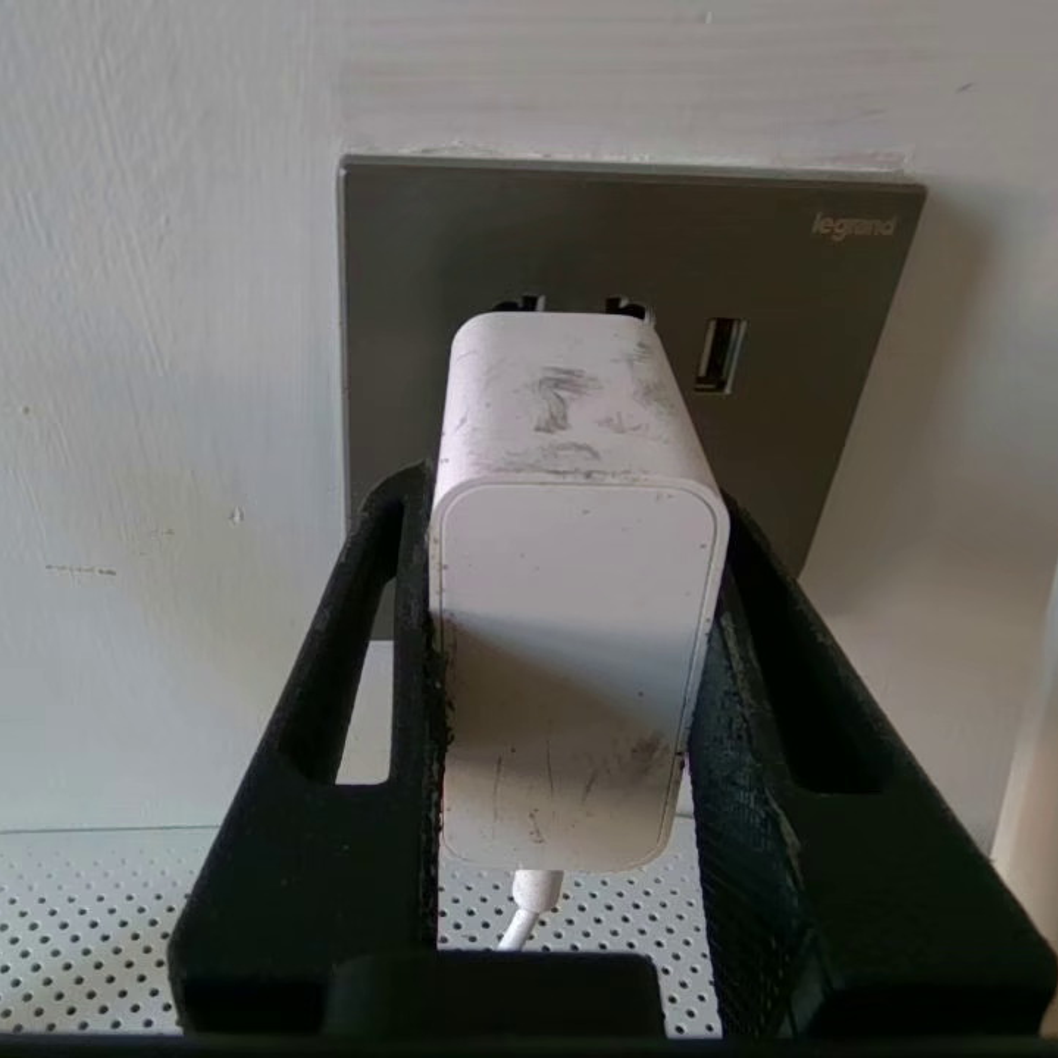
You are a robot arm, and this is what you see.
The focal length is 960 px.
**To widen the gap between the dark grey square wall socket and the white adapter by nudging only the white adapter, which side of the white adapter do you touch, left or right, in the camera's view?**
right

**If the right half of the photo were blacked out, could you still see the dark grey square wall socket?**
no

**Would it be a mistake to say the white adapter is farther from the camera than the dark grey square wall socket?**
yes

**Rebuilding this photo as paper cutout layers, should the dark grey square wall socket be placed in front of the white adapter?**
no

